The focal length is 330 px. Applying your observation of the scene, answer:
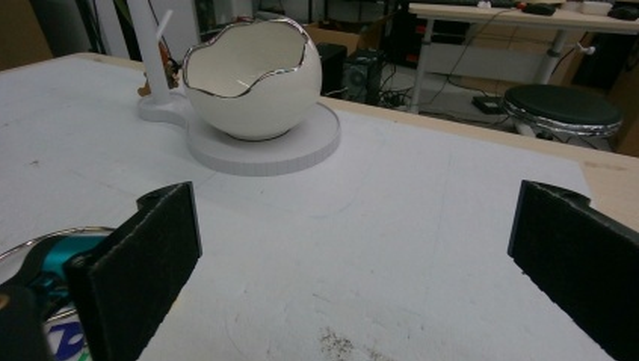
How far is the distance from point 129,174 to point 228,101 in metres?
0.119

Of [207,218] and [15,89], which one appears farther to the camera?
[15,89]

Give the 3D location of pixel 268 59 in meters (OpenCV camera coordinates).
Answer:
(-0.056, -0.132, 0.359)

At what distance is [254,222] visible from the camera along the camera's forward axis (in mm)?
254

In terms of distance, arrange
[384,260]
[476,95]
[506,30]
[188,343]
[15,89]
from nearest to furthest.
[188,343] < [384,260] < [15,89] < [506,30] < [476,95]

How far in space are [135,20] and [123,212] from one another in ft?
0.717

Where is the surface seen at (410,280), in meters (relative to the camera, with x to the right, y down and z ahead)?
(0.059, 0.065, 0.214)

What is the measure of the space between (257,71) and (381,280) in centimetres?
26.4

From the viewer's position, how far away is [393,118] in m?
0.446

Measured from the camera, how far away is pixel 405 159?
0.335 meters

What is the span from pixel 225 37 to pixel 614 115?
3.521 ft

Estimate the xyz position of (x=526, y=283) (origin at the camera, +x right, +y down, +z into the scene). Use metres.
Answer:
(0.136, 0.068, 0.215)

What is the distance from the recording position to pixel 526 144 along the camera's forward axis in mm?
386

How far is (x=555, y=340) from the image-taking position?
0.183 meters

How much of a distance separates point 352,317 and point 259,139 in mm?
197

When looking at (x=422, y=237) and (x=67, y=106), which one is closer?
(x=422, y=237)

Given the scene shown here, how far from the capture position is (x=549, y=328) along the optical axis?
0.189m

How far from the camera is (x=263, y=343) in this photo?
0.178 m

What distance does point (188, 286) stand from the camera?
0.674ft

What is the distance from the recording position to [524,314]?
0.642 feet

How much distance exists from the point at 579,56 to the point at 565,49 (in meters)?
0.187

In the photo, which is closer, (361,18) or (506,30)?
(506,30)

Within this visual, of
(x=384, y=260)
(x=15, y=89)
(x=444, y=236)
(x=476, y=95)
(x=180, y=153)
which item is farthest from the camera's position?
(x=476, y=95)
